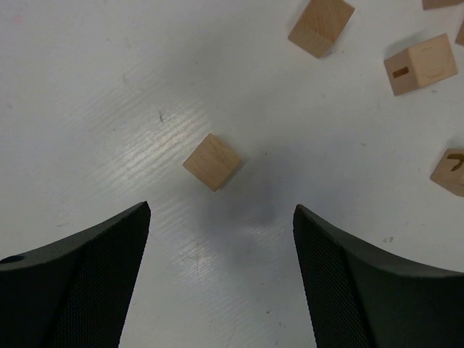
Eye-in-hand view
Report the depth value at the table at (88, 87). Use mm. 216 mm
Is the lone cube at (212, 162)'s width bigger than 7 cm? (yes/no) no
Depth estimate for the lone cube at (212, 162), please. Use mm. 198 mm
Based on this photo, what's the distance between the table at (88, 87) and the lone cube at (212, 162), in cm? 11.5 cm
